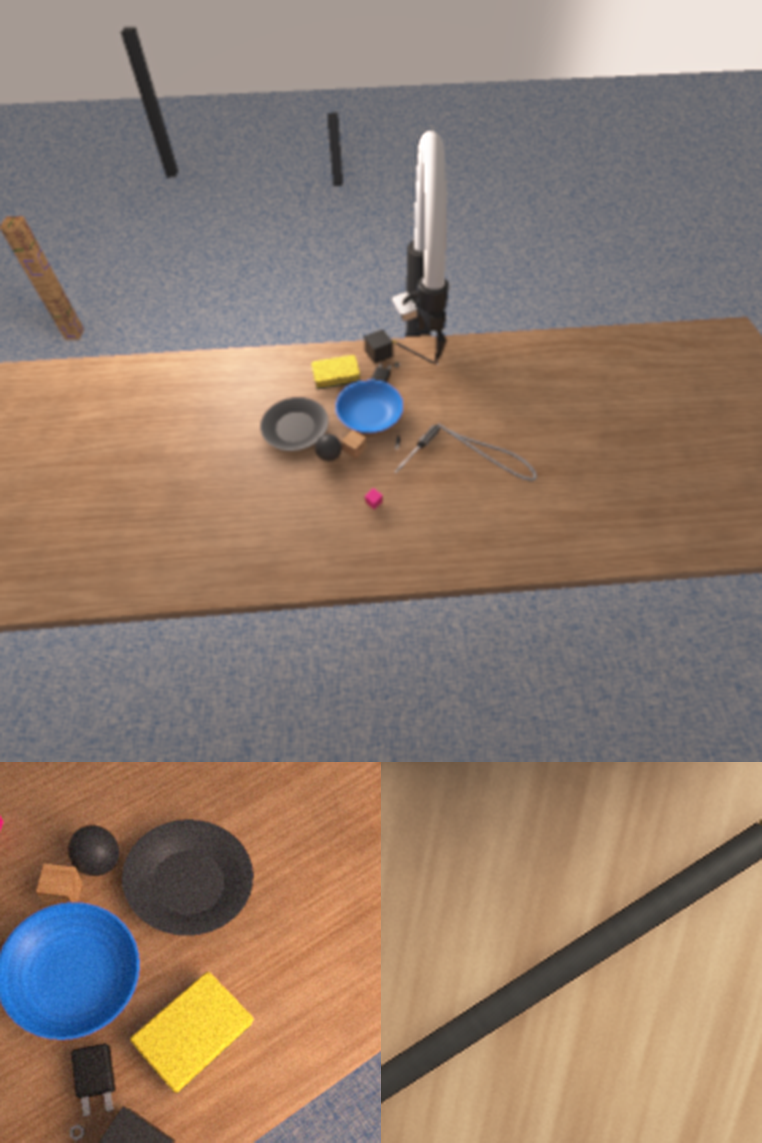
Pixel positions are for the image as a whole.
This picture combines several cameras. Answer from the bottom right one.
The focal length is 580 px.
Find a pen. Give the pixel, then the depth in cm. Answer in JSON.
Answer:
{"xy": [572, 962], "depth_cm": 12.2}

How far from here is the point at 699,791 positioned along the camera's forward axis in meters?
0.124

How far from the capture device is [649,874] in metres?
0.126

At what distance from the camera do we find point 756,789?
0.403 feet

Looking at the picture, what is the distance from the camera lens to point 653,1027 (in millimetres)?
130

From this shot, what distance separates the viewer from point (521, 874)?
0.420 ft

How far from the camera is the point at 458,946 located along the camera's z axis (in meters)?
0.130
